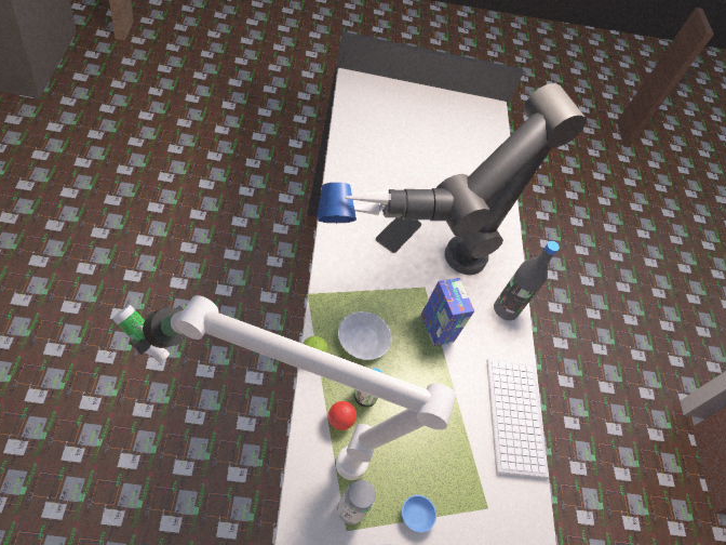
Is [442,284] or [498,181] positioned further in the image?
[442,284]

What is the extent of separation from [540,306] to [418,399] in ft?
6.390

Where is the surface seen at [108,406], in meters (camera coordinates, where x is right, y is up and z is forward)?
(-0.914, -0.479, 2.223)

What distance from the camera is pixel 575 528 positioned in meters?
2.309

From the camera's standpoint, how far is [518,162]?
1.381m

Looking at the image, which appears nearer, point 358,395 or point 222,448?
point 358,395

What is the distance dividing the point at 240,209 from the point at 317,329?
4.529ft

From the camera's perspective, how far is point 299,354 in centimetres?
108.1

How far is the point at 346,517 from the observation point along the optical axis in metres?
1.320

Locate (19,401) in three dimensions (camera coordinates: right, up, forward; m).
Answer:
(-1.205, -0.453, 2.171)

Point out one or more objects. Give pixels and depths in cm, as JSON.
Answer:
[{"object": "bottle", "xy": [135, 330], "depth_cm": 128.8}, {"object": "plate", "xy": [364, 335], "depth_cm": 162.3}, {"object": "phone", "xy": [398, 234], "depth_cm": 183.5}, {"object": "keyboard", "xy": [516, 420], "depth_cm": 155.7}]

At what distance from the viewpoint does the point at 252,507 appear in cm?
212.5

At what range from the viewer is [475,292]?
178.0 centimetres

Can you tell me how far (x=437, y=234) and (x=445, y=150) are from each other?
36.9cm

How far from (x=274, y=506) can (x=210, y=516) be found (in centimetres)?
21.8

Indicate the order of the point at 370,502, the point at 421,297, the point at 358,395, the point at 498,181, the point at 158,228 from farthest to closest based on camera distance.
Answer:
the point at 158,228, the point at 421,297, the point at 358,395, the point at 498,181, the point at 370,502

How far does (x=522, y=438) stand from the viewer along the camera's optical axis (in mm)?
1532

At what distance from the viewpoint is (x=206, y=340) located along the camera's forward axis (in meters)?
2.443
